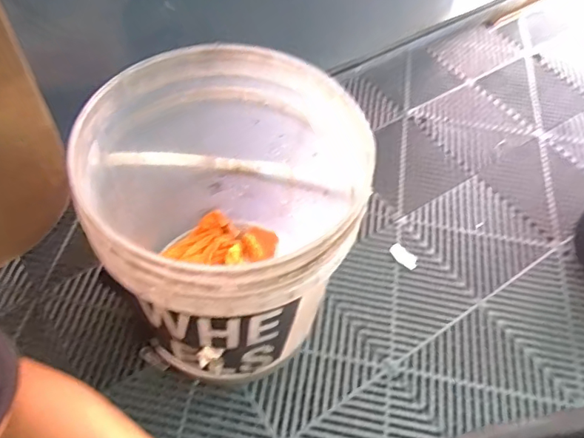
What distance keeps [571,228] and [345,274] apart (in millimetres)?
424

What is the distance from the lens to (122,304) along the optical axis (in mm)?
788

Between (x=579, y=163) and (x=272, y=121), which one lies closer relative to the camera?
(x=272, y=121)

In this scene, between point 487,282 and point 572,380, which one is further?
point 487,282

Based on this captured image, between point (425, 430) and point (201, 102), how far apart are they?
547 mm

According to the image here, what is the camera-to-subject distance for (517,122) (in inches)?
42.44

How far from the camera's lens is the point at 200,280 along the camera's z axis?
0.439 m

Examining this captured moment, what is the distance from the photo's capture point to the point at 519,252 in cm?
89.4

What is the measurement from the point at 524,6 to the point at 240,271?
4.290 ft

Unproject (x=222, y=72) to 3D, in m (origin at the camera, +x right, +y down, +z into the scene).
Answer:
(-0.087, -0.183, 0.622)

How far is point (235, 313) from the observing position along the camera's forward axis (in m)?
0.486

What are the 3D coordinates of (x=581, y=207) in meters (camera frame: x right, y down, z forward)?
(0.534, -0.021, 0.954)

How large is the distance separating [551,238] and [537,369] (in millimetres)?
253

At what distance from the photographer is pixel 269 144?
2.322 ft

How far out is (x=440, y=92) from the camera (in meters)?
1.120

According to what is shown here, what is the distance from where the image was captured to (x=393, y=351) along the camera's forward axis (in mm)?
775

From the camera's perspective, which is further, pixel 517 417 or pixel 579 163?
pixel 579 163

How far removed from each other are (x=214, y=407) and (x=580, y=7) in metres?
1.326

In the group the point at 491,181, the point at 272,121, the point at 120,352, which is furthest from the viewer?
the point at 491,181

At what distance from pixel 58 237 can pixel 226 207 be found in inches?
11.79

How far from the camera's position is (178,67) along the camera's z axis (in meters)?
0.601

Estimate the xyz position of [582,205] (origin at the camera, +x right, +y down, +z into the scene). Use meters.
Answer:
(0.540, -0.026, 0.958)

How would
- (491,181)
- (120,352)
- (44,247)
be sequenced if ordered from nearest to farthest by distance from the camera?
1. (120,352)
2. (44,247)
3. (491,181)
